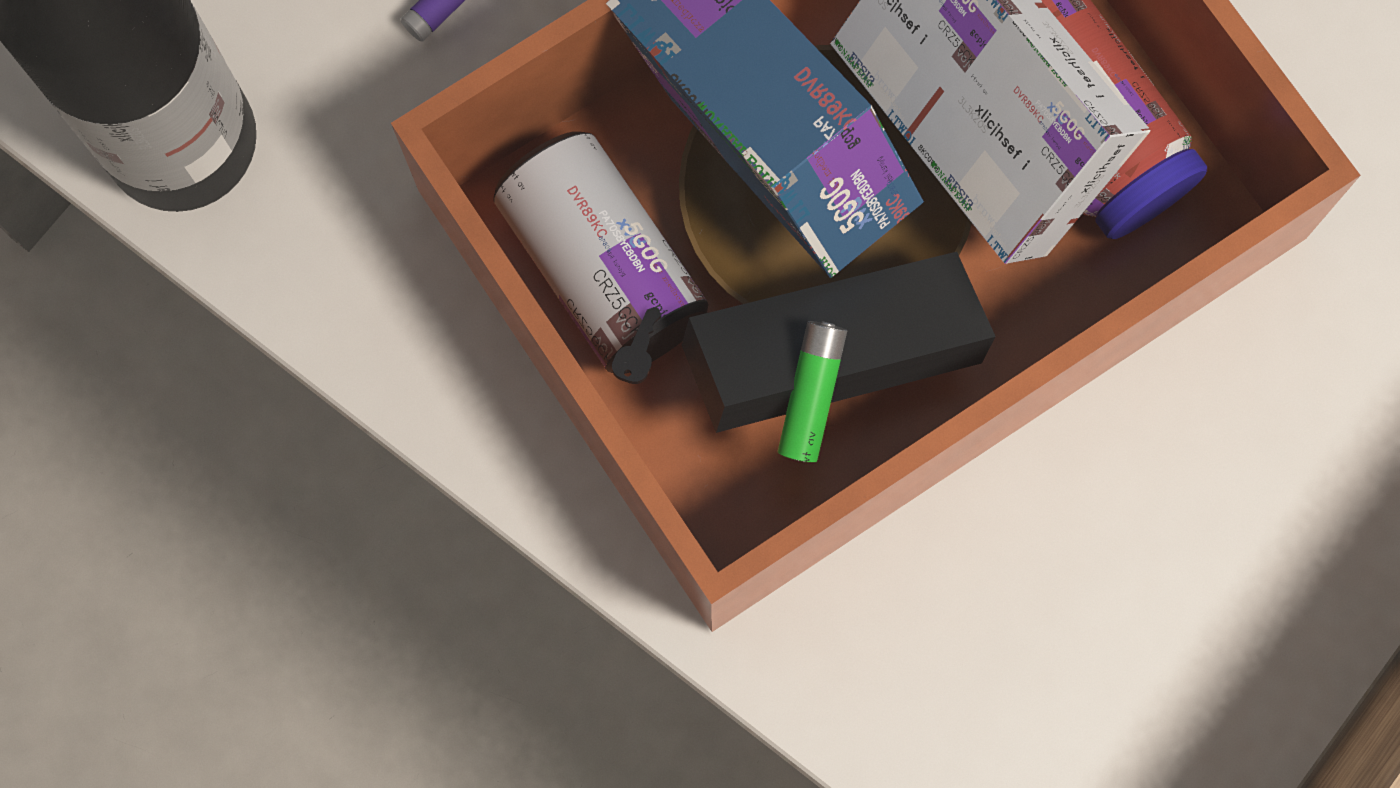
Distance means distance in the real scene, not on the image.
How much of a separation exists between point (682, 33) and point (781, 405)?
198 mm

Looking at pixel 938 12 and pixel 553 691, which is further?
pixel 553 691

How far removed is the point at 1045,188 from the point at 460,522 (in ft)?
2.990

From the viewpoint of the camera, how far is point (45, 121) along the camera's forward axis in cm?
139.6

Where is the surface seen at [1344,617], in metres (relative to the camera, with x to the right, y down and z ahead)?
(0.350, 0.121, 1.332)

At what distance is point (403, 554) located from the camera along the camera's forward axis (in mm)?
2053

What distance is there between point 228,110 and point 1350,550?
65.4 centimetres

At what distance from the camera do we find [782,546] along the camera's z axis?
122.1 cm

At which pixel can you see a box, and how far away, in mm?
[777,119], 1214 mm

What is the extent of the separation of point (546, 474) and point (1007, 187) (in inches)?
11.72

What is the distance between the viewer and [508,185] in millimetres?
1325

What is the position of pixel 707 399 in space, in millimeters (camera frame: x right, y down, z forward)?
(4, 3, 1273)

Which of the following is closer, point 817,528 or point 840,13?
point 817,528

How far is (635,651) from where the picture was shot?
2034 millimetres

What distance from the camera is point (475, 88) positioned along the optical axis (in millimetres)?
1273

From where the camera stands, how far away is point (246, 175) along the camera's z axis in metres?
1.389

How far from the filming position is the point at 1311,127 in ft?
4.150

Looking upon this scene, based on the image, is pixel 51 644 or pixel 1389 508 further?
pixel 51 644
